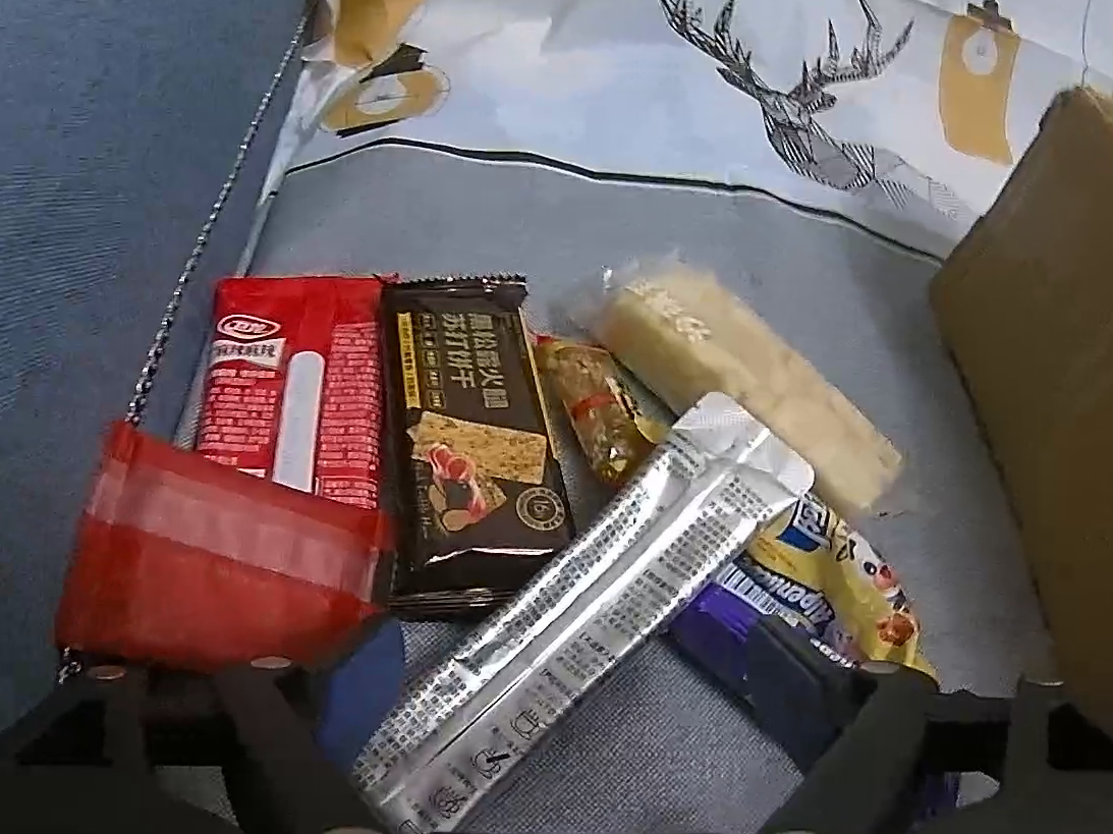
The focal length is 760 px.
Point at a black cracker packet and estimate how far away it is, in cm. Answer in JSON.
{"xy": [485, 511], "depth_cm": 19.8}
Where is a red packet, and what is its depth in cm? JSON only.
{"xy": [202, 566], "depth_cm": 15.9}
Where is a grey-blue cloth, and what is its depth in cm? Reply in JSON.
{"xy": [38, 29], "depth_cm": 10.9}
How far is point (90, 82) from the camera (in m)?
0.126
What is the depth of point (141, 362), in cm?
17.5
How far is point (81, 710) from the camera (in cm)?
7.7
